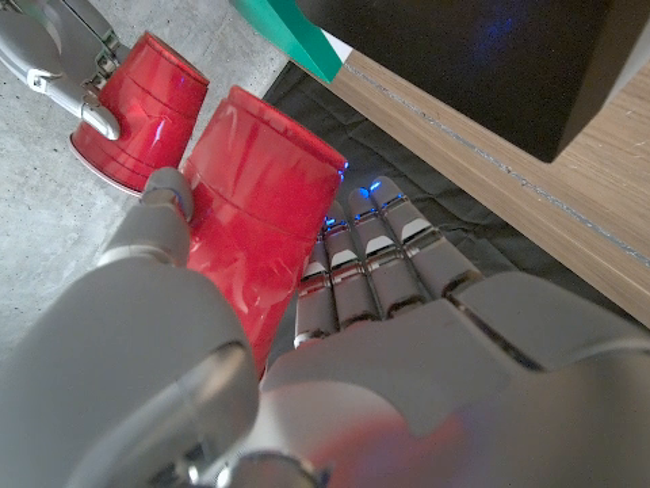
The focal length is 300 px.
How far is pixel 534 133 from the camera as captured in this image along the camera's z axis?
107 millimetres

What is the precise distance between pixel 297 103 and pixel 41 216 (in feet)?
2.729

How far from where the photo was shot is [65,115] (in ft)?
2.567

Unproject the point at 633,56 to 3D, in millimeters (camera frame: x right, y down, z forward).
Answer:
(85, -48, 87)

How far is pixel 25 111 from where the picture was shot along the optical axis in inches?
28.62

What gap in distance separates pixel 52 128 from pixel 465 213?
3.469ft

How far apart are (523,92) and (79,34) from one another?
399mm

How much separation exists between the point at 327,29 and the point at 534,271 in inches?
24.59

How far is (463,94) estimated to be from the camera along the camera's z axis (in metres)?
0.122

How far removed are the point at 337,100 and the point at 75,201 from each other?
0.848m

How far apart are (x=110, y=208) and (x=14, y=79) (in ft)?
1.266

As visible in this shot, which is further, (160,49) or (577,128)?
(160,49)

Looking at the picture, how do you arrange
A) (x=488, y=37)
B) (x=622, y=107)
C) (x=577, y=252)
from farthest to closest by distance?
(x=577, y=252), (x=622, y=107), (x=488, y=37)

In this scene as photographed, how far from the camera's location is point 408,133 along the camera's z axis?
62.9cm

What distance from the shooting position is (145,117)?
0.274 meters

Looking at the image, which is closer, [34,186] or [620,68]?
[620,68]

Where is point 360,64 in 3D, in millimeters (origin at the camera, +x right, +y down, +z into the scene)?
(56, -260, 485)

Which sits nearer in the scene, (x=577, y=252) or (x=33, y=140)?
(x=577, y=252)

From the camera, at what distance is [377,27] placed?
0.132m

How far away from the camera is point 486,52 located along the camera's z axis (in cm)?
9.2

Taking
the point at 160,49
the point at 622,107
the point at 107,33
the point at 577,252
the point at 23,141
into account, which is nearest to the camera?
the point at 622,107

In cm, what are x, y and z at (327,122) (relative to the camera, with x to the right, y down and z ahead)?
(0.4, -32.3, 88.6)

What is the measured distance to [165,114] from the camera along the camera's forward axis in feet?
0.917
